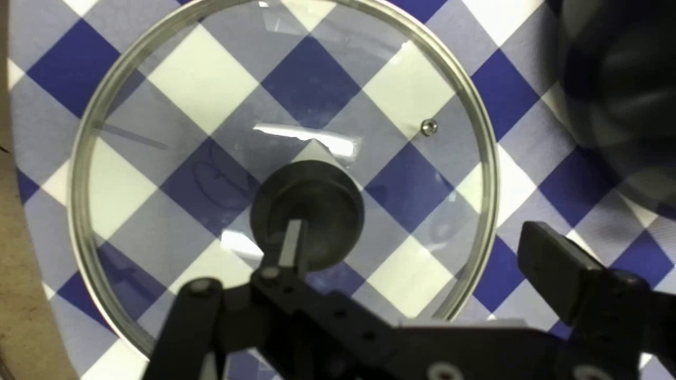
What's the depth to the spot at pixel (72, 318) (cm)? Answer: 23.2 cm
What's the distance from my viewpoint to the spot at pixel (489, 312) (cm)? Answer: 27.9 cm
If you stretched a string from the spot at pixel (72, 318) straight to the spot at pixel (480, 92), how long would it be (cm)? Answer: 28.7 cm
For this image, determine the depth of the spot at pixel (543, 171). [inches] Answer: 10.5 in
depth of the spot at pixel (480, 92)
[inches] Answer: 9.8 in
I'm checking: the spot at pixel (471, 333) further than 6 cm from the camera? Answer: yes
